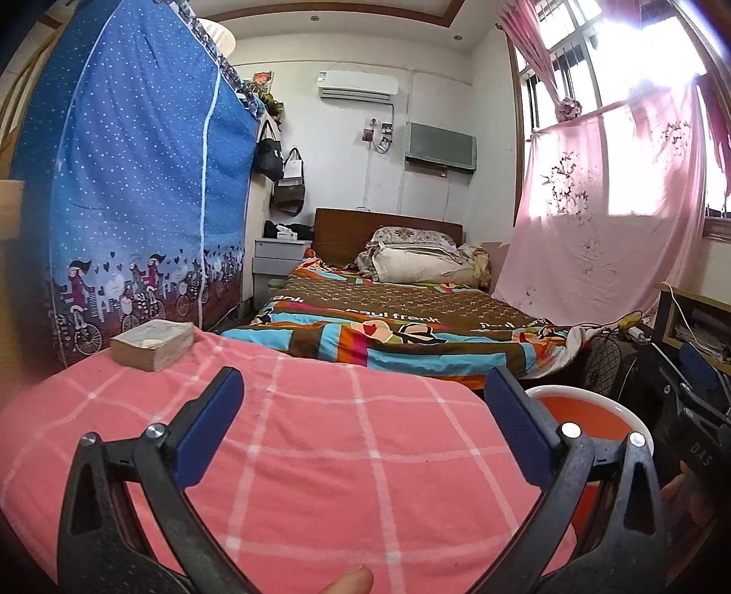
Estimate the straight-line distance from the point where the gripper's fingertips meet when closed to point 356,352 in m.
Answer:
0.554

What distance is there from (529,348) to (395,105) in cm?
267.5

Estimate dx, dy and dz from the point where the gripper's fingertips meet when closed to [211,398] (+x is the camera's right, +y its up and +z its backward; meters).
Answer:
(-0.050, -0.001, 0.050)

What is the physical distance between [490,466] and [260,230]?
7.749 feet

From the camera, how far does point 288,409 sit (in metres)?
0.276

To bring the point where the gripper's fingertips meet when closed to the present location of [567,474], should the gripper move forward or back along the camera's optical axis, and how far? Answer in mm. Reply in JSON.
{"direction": "back", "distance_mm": 87}

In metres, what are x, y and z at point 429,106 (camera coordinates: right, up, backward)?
(0.726, 1.947, -2.423)

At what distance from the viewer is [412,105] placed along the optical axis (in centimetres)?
241.7

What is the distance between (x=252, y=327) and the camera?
689mm

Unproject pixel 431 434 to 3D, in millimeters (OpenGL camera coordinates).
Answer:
(75, -149, -260)

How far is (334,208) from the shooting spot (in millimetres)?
2585

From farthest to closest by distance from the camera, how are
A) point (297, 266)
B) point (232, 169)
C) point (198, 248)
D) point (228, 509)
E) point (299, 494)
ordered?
point (297, 266)
point (232, 169)
point (198, 248)
point (299, 494)
point (228, 509)

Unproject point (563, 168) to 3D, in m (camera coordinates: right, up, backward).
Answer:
(1.203, 0.733, -1.229)

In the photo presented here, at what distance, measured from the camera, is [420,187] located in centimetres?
259.4

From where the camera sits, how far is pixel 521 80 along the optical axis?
4.843ft

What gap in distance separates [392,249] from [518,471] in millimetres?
1951

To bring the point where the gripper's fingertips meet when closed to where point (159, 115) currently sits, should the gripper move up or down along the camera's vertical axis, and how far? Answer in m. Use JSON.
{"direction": "up", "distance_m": 0.648}

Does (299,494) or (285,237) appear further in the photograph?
(285,237)

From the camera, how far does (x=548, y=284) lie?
1.350m

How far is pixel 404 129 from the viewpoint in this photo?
8.094 ft

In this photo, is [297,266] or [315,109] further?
[315,109]

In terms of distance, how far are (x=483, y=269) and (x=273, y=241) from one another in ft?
5.603

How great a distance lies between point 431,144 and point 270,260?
73.60 inches

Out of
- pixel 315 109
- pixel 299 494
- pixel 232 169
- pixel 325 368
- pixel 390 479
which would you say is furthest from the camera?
pixel 315 109

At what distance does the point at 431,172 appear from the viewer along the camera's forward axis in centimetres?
256.6

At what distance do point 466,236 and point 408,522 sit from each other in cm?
276.2

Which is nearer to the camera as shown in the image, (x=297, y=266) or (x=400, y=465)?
(x=400, y=465)
